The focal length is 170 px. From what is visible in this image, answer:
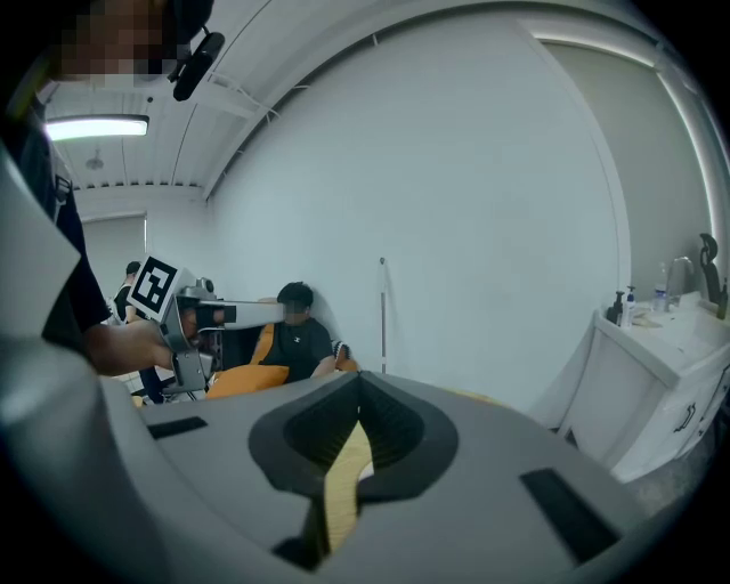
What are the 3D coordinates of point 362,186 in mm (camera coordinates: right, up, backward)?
(-12, 530, -808)

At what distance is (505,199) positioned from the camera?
0.514 metres

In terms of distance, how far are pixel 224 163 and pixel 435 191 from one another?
2.139 meters

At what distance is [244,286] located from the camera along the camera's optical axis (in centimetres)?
161.5

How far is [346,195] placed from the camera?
861 mm

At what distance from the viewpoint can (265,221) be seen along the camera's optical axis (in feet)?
4.026

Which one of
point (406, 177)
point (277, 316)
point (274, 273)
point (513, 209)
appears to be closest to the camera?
point (277, 316)

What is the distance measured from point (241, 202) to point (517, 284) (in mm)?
2173

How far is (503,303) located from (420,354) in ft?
1.469

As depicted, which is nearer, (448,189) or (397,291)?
(448,189)

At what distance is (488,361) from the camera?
2.131ft

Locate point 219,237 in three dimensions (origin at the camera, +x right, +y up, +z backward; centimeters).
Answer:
(-186.9, 67.5, -180.3)

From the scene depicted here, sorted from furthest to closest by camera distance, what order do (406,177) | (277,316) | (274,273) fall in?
(274,273), (406,177), (277,316)

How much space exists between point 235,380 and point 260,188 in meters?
1.425

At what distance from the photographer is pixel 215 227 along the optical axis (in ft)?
6.045

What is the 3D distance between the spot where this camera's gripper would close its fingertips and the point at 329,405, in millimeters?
32

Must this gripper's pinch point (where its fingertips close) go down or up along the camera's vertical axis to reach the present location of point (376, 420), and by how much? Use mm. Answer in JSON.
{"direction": "down", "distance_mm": 22}

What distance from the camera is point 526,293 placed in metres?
0.535

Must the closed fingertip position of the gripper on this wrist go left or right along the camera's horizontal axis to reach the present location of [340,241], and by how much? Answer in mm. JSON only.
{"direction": "left", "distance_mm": 125}

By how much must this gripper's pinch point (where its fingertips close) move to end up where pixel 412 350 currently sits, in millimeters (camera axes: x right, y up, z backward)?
(248, -254, -726)

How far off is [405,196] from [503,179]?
0.419 m

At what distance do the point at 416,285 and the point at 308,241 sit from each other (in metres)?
0.709

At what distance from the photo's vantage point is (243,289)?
1.638m

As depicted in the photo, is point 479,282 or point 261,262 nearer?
point 479,282

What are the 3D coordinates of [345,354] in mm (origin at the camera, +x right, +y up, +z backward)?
(-118, -389, -1011)

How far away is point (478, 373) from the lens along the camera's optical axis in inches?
26.73

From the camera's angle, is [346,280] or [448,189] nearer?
[448,189]
